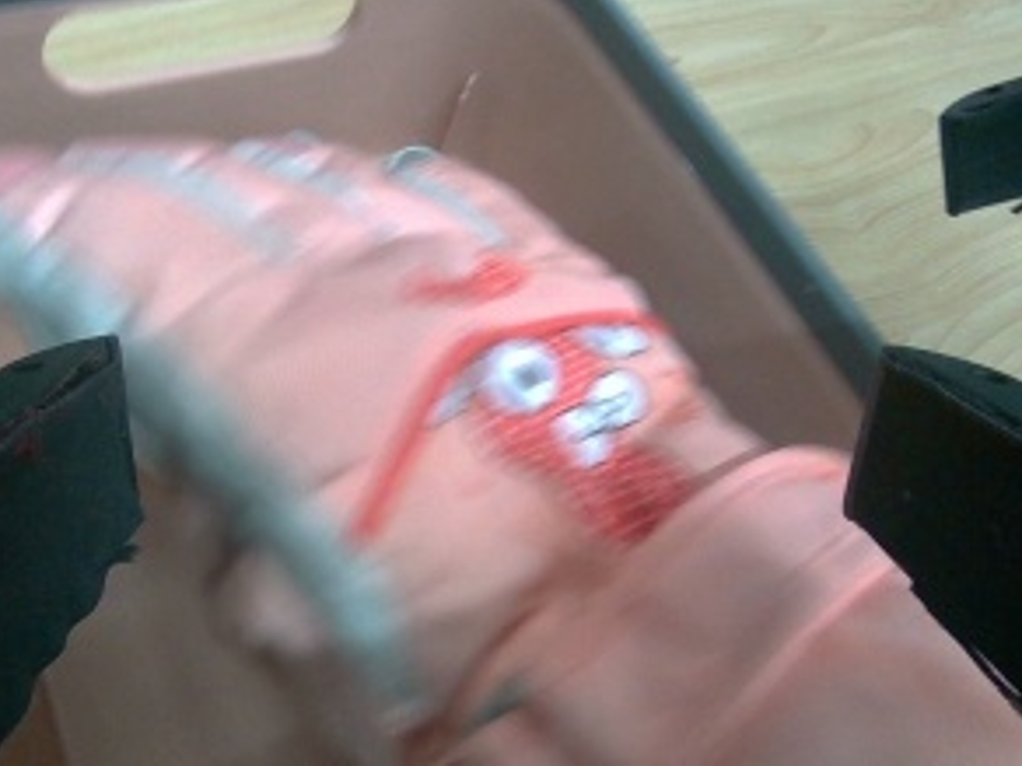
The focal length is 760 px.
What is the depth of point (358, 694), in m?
0.110
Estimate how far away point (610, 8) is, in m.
0.200
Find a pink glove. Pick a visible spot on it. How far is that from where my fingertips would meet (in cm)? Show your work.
Where the fingertips would meet: pixel (484, 397), depth ≈ 11.4 cm
Pink glove: pixel (593, 585), depth ≈ 10.9 cm
Forward = object depth − fingertip depth = 10.9 − 11.4 = -0.5 cm
Right of the fingertips ≈ 1.5 cm
Down from the fingertips ≈ 2.7 cm
Straight-line distance = √(forward² + right² + down²) = √((-0.5)² + 1.5² + 2.7²) = 3.1 cm
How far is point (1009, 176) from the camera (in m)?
0.158
